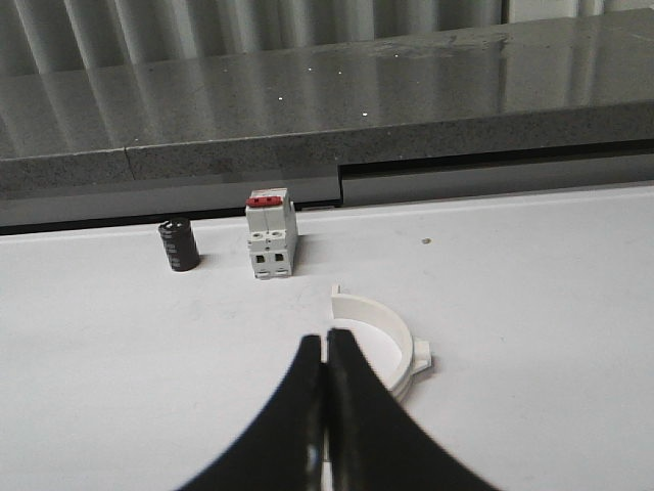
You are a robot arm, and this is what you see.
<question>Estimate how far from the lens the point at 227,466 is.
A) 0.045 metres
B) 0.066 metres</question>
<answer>B) 0.066 metres</answer>
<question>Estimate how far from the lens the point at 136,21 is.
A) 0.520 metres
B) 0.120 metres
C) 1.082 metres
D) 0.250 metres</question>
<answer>C) 1.082 metres</answer>
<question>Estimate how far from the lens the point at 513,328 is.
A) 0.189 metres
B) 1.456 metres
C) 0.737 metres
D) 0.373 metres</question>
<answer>D) 0.373 metres</answer>
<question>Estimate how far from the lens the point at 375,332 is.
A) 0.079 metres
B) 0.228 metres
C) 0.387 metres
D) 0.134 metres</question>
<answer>C) 0.387 metres</answer>
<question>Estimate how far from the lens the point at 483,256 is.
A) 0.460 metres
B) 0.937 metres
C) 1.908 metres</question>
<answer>A) 0.460 metres</answer>
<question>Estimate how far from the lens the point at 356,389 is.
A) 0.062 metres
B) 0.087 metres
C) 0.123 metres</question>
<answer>B) 0.087 metres</answer>
